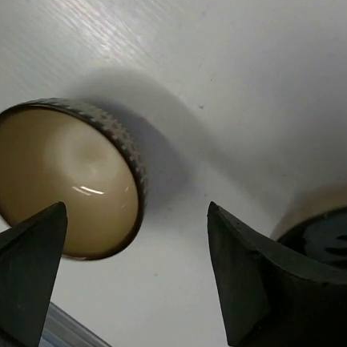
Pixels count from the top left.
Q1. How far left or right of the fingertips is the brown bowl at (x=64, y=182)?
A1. Roughly 2.4in to the left for the brown bowl at (x=64, y=182).

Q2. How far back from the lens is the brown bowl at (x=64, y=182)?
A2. Around 9.7in.

